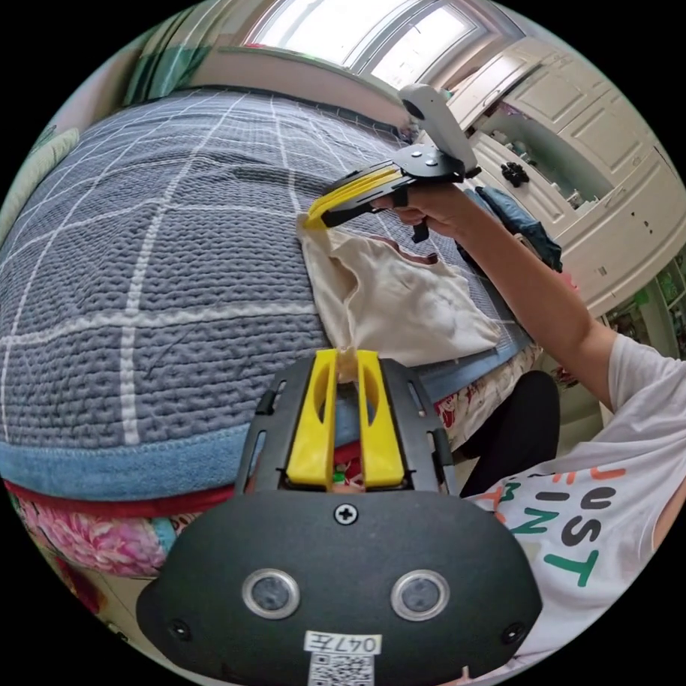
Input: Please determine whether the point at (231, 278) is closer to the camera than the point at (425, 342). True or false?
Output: true
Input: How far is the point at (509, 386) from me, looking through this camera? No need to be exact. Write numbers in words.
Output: thirty-seven centimetres
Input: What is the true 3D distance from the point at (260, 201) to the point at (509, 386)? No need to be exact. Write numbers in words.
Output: fifty-seven centimetres
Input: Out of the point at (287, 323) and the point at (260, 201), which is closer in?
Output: the point at (287, 323)
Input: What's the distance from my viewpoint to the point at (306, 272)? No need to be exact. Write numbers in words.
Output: twenty-one centimetres
